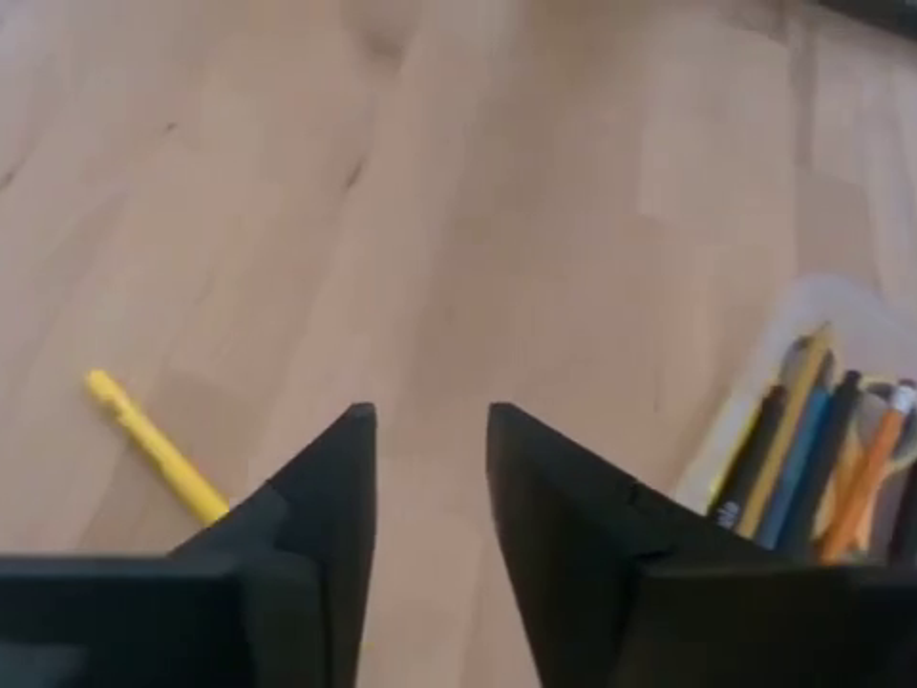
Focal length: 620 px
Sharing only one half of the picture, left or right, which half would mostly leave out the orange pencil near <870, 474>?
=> left
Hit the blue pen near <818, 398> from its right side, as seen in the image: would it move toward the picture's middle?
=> yes
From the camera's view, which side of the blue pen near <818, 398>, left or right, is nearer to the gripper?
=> left
